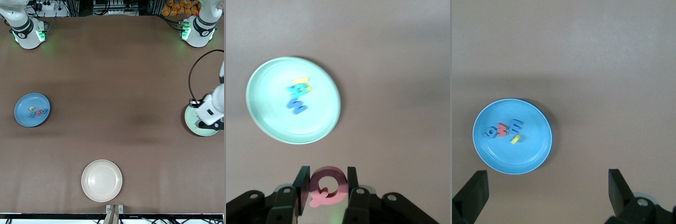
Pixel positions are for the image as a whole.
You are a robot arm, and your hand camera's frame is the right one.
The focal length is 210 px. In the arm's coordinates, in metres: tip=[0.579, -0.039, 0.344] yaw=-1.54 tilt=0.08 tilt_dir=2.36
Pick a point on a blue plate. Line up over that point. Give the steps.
Blue plate: at (498, 158)
Going straight down, the gripper lands at: (564, 98)
Offset right in the image ≈ -0.174 m
Offset up in the image ≈ -0.159 m
Image right, in the arm's axes = (cos(yaw), sin(yaw)) = (cos(-1.54), sin(-1.54)) = (0.031, -1.000)
Image up, in the arm's axes = (-sin(yaw), cos(yaw)) = (1.000, 0.031)
Move = offset right × image right + offset up × image up = -0.174 × (0.031, -1.000) + (-0.159) × (1.000, 0.031) = (-0.164, 0.169) m
Goal = tip + move = (0.579, -0.039) + (-0.164, 0.169) = (0.415, 0.130) m
Distance to move = √((-0.164)² + 0.169²) = 0.235 m
Lined up to begin with (within 0.02 m)? 0.235 ≥ 0.02, so no
